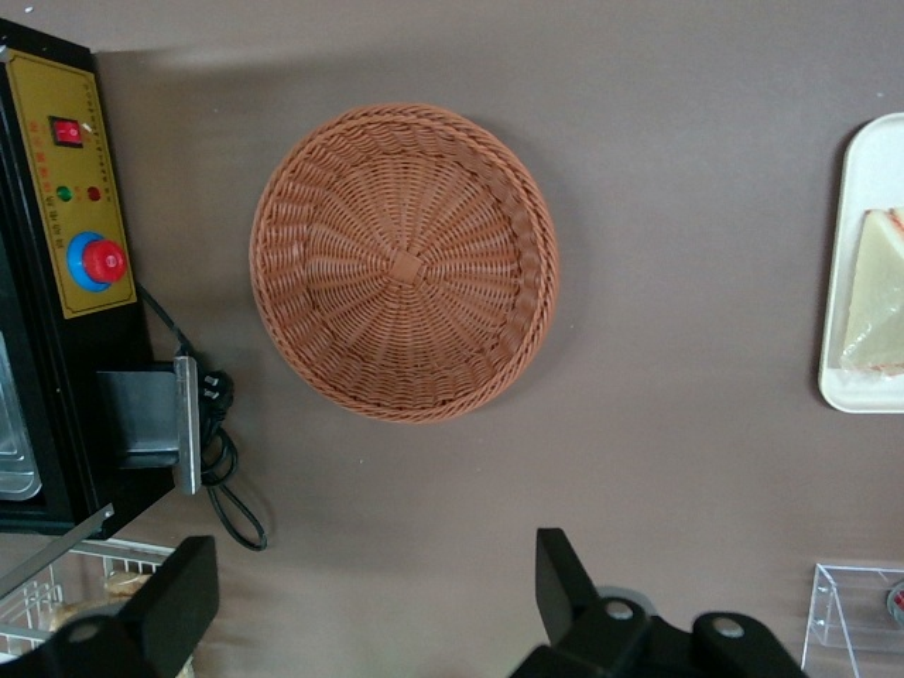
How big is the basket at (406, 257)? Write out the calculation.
Real size ≈ 28.8 cm
Edges: (403, 105), (403, 421)
Size in pixels = 421 - 105 = 316 px
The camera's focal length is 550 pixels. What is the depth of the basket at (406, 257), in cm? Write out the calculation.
Distance = focal length * real size / size in pixels = 550 * 28.8 / 316 = 50.1 cm
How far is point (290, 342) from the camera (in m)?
0.544
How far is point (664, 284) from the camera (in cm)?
52.1
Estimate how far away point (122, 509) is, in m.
0.569
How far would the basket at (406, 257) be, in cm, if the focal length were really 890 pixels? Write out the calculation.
Distance = focal length * real size / size in pixels = 890 * 28.8 / 316 = 81.1 cm
